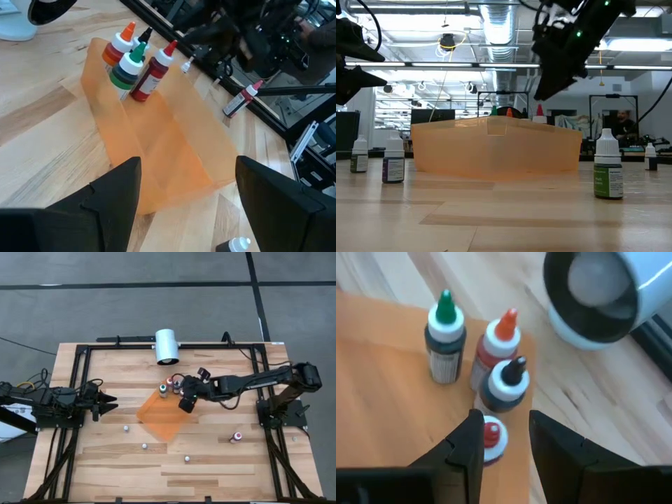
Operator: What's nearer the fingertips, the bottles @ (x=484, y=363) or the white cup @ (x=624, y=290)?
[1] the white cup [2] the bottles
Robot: 2
